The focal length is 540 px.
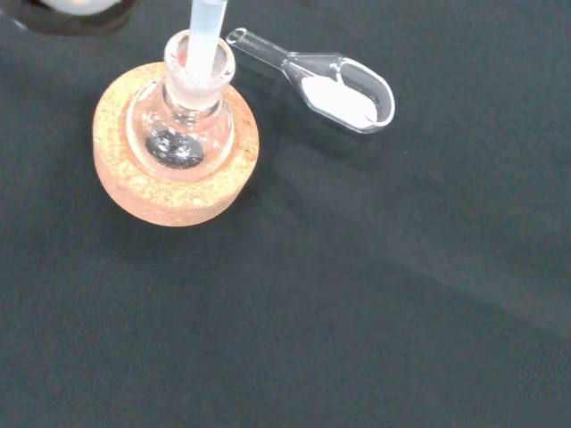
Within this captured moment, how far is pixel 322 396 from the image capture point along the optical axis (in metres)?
0.27

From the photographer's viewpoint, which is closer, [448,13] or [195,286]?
[195,286]

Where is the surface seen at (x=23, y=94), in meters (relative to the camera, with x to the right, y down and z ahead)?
(-0.132, -0.060, 0.274)

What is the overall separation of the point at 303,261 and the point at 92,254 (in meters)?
0.11

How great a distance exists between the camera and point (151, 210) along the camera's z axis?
259 mm

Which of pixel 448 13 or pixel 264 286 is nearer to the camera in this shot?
pixel 264 286

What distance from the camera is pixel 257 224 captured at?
0.960ft

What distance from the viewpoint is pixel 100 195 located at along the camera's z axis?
0.887ft

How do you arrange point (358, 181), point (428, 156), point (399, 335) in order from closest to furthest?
point (399, 335) < point (358, 181) < point (428, 156)

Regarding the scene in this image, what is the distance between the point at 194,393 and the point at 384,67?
9.16 inches

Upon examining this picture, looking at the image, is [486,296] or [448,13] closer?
[486,296]

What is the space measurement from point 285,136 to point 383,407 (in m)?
0.16

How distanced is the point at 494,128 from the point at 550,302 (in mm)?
119

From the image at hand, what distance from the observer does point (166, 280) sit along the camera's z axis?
0.27 m

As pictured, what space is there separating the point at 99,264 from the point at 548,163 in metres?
0.30

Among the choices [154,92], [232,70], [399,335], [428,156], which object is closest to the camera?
[232,70]

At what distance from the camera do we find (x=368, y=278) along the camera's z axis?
0.997 feet

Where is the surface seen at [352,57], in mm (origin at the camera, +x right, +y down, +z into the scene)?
(42, -101, 351)

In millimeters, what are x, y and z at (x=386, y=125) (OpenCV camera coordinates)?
(58, -53, 323)

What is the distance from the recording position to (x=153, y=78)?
0.27 meters

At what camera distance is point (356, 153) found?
1.077 feet

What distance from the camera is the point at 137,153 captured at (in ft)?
0.83
